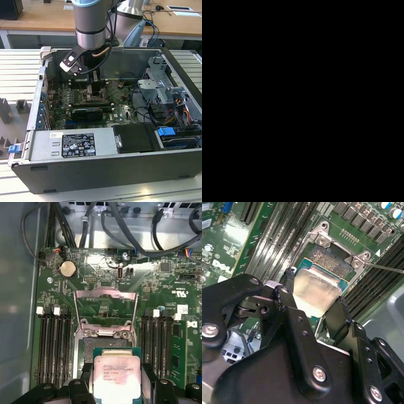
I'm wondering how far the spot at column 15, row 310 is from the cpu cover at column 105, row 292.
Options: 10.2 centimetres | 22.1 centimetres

10.2 centimetres

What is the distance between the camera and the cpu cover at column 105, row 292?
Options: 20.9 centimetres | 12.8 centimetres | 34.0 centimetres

20.9 centimetres

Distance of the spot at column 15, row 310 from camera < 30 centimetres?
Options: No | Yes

Yes

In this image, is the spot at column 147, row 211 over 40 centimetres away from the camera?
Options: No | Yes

No

